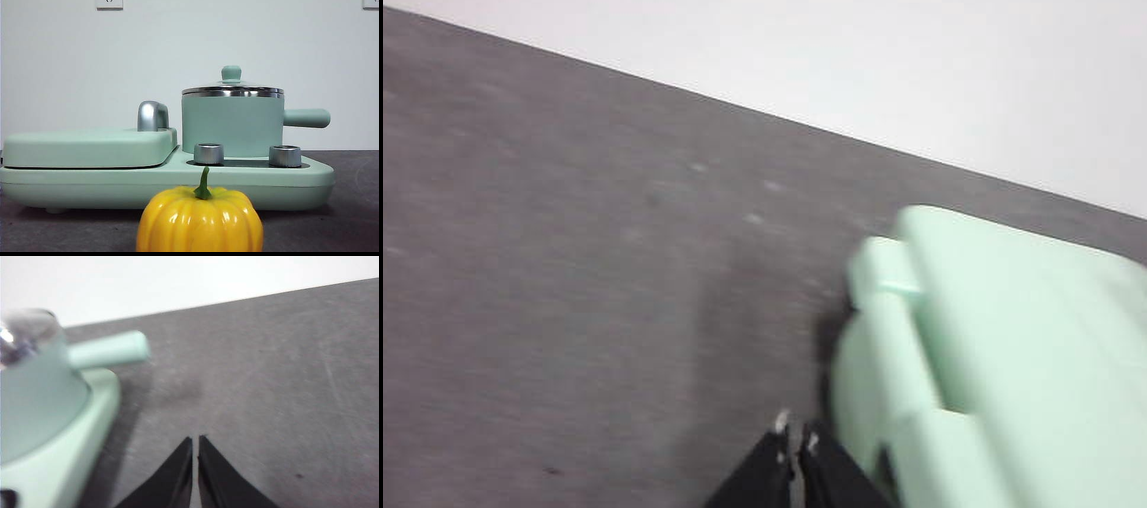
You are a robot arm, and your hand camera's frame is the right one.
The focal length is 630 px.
What's the spacing between the jaw tips and the mint-green cooker near (1035, 402)? Use a full sentence.
Right now, the mint-green cooker near (1035, 402) is 0.128 m from the gripper tips.
